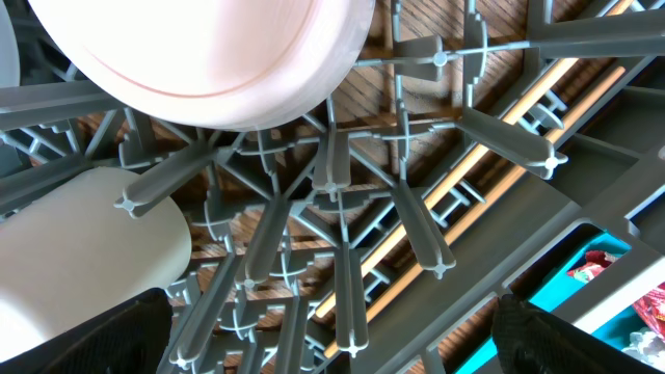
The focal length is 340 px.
Along the camera's viewing axis, point 197,203 is 0.209 meters out.
Point 170,48 lies at a distance from point 512,348 of about 0.127 meters.
The straight-line distance between point 170,109 and point 381,42 is 0.121 meters.
